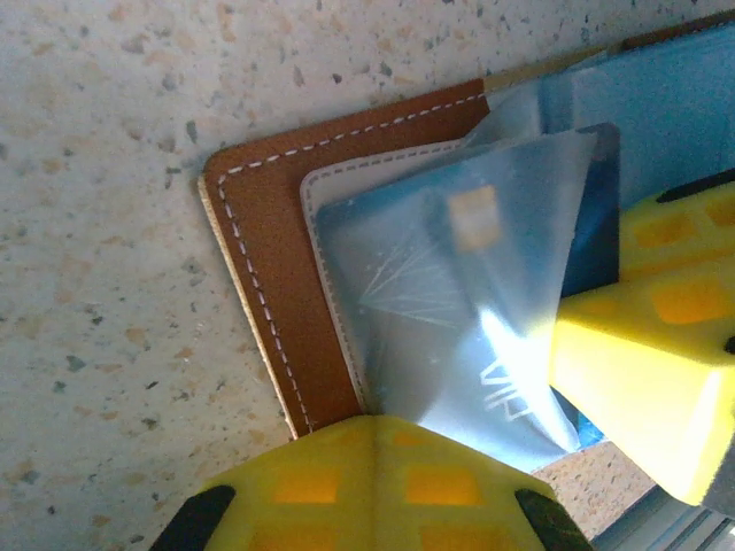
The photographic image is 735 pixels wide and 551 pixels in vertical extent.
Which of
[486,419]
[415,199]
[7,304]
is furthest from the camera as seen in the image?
[486,419]

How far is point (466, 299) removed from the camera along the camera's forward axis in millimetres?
86

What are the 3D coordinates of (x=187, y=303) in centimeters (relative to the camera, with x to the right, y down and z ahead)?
(-2.8, 0.5, 7.1)

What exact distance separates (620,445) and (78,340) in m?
0.095

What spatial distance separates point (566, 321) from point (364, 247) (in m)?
0.041

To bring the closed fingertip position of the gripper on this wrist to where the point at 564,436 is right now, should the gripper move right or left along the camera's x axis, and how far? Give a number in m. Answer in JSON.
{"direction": "right", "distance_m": 0.046}

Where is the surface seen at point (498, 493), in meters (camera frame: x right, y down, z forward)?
(0.018, 0.030, 0.061)

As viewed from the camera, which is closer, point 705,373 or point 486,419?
point 705,373

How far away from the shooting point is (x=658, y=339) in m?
0.070

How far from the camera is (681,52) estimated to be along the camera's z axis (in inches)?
4.01

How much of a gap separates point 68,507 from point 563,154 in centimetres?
9.8

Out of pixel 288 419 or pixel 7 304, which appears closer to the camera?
pixel 7 304

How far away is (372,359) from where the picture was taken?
0.087m

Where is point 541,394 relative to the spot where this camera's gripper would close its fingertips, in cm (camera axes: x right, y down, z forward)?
(3.7, -0.8, 0.4)

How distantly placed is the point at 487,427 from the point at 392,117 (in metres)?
0.070

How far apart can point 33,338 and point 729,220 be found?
120 millimetres

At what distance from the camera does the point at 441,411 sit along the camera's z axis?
0.313 feet

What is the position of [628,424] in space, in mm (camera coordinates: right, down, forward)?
(47, 27, 80)

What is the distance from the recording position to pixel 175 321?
7.0 centimetres

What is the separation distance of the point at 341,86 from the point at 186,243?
3.7cm

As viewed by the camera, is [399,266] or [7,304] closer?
[7,304]

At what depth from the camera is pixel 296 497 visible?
0.070 meters

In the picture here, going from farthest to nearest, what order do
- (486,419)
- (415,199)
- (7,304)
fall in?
1. (486,419)
2. (415,199)
3. (7,304)

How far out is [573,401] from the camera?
0.091 metres

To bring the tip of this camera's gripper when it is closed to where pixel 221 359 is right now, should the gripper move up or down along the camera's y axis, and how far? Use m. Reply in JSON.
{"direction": "up", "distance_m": 0.020}

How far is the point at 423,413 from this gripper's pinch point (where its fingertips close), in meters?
0.012

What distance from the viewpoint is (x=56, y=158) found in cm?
5.7
